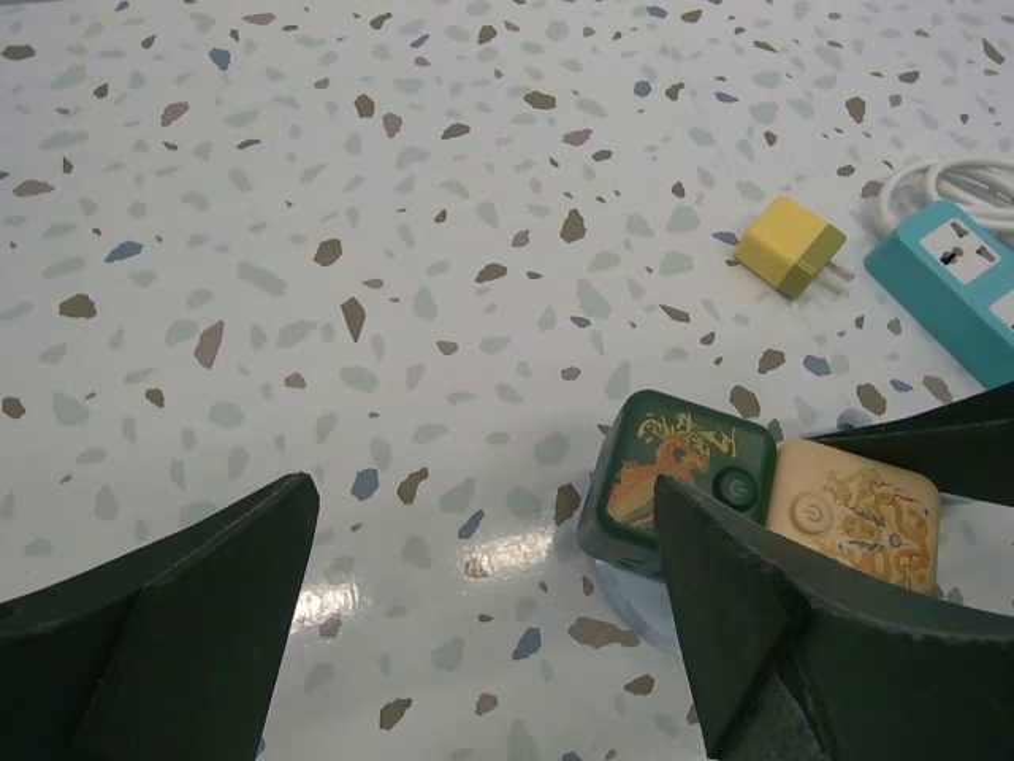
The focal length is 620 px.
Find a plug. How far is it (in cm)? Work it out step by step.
Location: (789, 244)
Edges: (776, 289), (823, 219)
Apparent span = √((823 − 776)² + (289 − 219)²) = 84 px
Actual span ≈ 4.6 cm
Distance = focal length × actual span / apparent span = 620 × 4.6 / 84 = 34.0 cm
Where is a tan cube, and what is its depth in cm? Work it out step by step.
Location: (861, 511)
Edges: (773, 488), (938, 539)
Apparent span = √((938 − 773)² + (539 − 488)²) = 173 px
Actual span ≈ 5.6 cm
Distance = focal length × actual span / apparent span = 620 × 5.6 / 173 = 20.1 cm
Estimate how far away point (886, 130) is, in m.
0.412
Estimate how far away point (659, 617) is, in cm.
26.6
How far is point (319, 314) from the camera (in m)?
0.326
